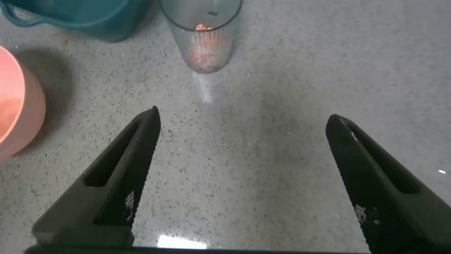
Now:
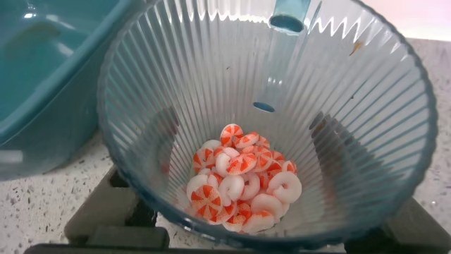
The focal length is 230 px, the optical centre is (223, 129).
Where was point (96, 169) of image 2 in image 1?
[140, 41]
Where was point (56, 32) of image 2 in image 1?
out of view
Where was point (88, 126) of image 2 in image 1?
[136, 17]
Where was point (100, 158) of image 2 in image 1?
[141, 36]
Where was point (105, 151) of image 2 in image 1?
[143, 32]
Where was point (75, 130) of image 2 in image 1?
[132, 17]
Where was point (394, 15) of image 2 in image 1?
out of view
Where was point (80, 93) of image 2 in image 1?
out of view
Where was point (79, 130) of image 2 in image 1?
[133, 17]
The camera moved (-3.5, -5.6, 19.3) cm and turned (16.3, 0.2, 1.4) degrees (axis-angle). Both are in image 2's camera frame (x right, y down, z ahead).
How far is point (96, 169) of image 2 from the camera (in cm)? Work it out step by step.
Match in image 1: (140, 41)
Lens distortion: small
Corrected for the turn = (140, 41) rotated by (-16.3, -0.2, -1.4) degrees = (143, 112)
Disparity in y = 112 − 169 = -57 px
Pixels from centre = 112 − 129 = -17 px
Depth = (focal length × move down − pixels from centre × move ahead) / disparity = (230 × (-5.6) − (-17) × 19.3) / (-57) = (-1288 − (-328.1)) / (-57) = -959.9 / (-57) = 16.8 cm
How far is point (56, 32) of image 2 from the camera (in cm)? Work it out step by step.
Match in image 1: out of view, so can't triangulate
Depth by eye ≈ 21.5 cm
